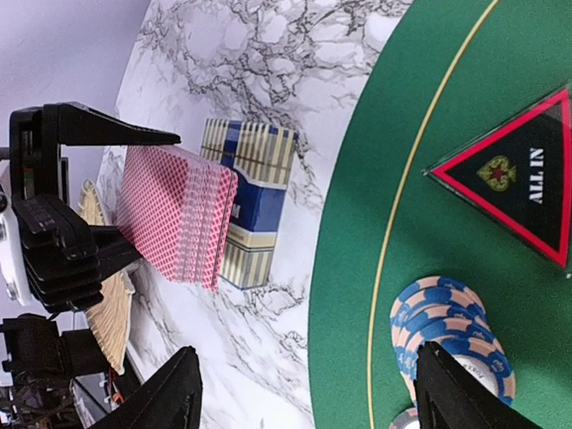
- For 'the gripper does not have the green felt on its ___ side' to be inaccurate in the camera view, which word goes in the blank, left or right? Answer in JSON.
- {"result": "right"}
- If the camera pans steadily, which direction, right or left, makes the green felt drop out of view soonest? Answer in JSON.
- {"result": "left"}
